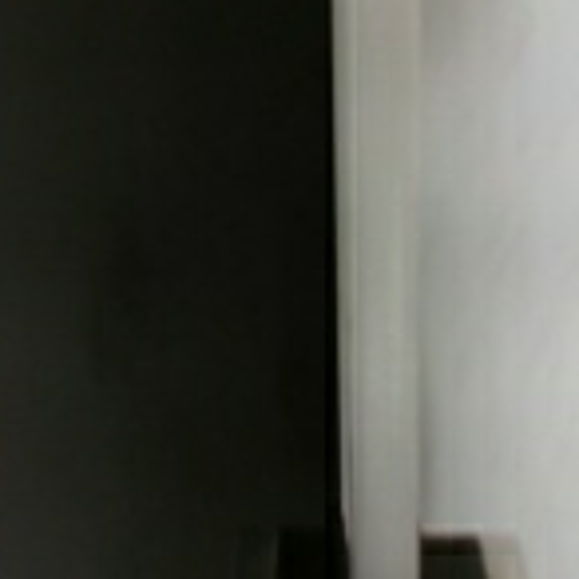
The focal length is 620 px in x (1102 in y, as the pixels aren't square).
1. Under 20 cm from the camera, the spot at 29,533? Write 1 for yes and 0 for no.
1
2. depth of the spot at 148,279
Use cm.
9.7 cm or so.
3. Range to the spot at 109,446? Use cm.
The spot at 109,446 sits about 10.3 cm away.
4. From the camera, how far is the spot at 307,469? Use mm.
Roughly 102 mm.
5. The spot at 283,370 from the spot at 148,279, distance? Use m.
It's about 0.022 m.
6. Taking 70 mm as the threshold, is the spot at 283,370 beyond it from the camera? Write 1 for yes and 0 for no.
1
